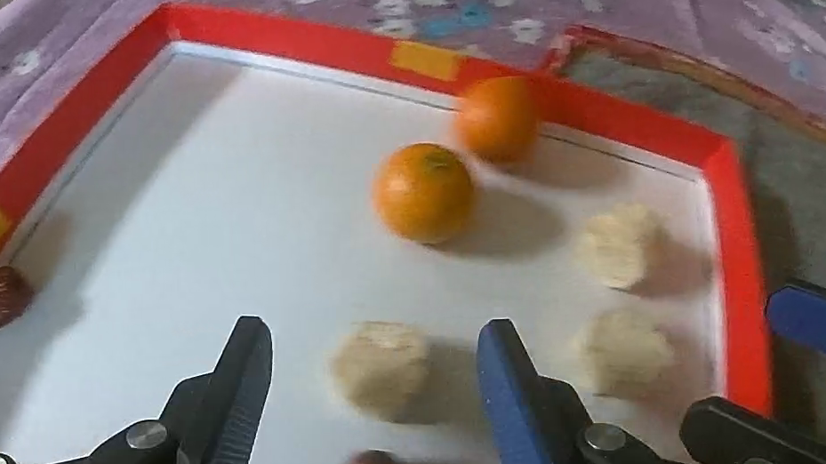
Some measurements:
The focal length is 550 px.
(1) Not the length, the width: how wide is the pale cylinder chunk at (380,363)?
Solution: Around 0.025 meters, I'd say.
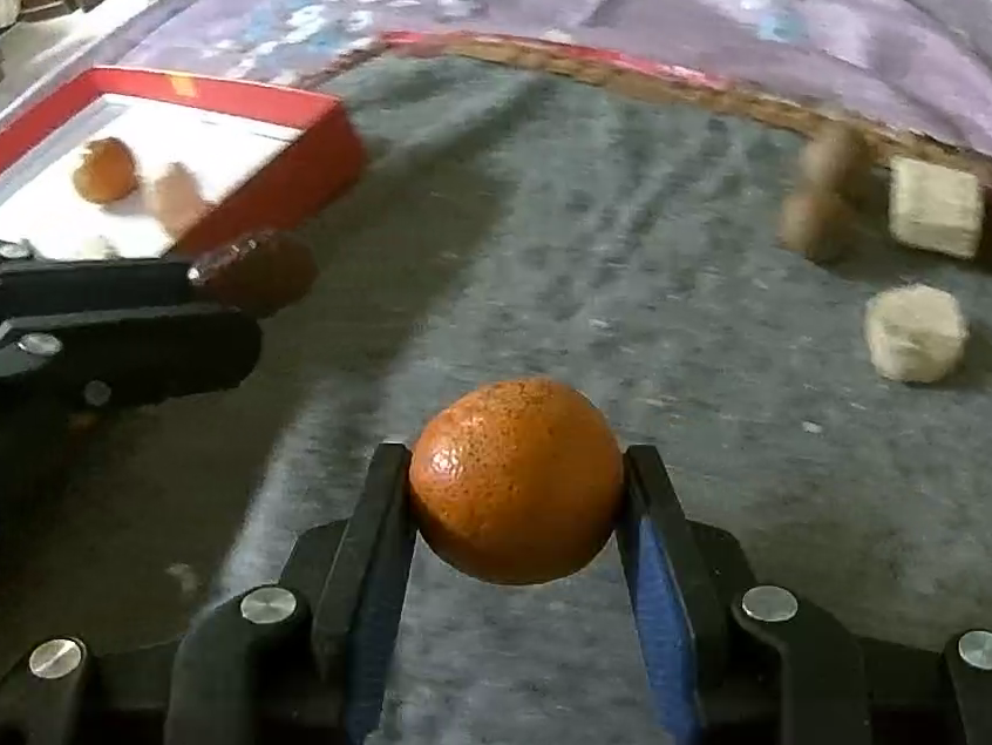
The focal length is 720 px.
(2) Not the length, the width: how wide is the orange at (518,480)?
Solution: Around 0.032 meters, I'd say.
